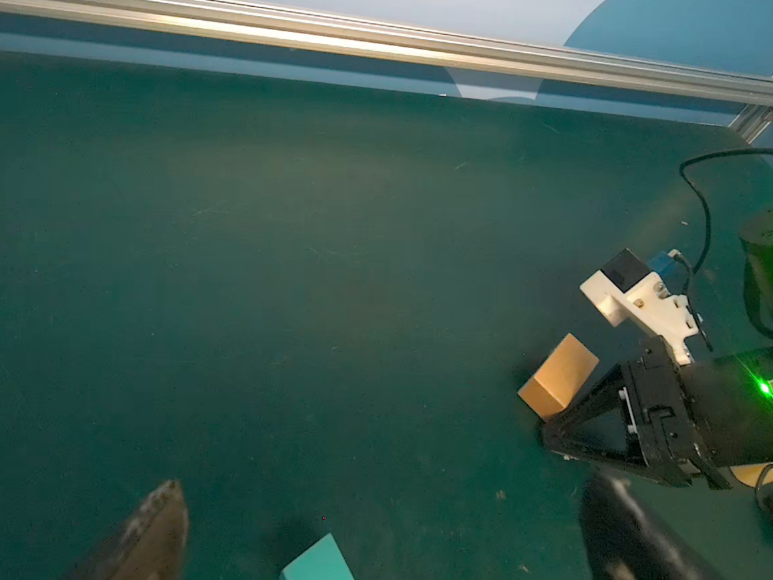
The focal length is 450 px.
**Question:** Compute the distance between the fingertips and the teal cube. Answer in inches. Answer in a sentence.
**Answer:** The distance separating the teal cube from the fingertips is 6.9 in.

